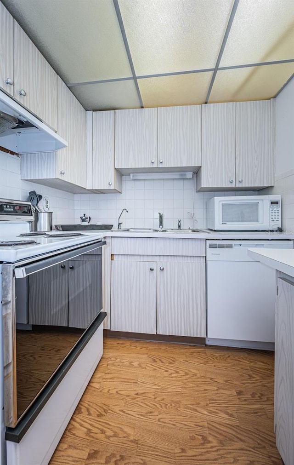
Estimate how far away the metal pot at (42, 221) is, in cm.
180.3
